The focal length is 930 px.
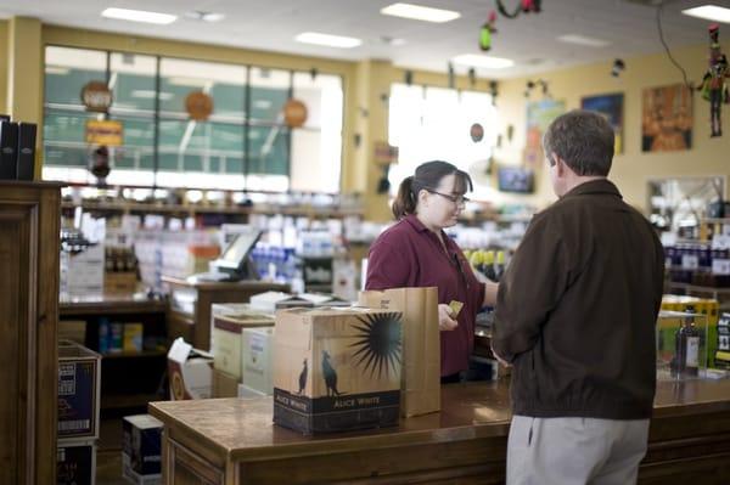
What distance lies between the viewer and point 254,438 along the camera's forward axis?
8.34 feet

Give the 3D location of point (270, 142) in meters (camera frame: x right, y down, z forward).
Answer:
(-1.60, -1.69, 15.72)

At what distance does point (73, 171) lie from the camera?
14461 mm

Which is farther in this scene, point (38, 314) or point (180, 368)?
point (180, 368)

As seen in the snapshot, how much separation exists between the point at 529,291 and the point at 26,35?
1170 centimetres

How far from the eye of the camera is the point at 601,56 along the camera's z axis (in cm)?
1430

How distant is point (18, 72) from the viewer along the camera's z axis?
500 inches

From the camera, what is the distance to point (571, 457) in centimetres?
246

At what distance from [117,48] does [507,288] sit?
1208 centimetres

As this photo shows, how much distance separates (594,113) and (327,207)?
1242 centimetres

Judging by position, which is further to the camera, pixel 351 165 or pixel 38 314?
pixel 351 165

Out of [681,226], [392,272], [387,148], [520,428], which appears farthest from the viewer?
[387,148]

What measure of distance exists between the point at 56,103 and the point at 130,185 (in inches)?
67.0

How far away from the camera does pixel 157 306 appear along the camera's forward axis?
22.8 ft

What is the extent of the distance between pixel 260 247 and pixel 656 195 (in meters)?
7.51

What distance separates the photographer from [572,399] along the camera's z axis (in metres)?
2.44

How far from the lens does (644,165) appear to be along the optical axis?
14094 millimetres

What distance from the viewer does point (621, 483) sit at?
258 cm

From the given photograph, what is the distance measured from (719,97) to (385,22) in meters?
6.67

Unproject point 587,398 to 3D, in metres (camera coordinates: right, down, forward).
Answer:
(0.58, 0.41, 2.43)

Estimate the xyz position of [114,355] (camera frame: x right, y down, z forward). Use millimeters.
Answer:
(-1796, 813, 6660)

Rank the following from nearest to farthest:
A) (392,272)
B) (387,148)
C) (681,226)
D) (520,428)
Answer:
(520,428) → (392,272) → (681,226) → (387,148)
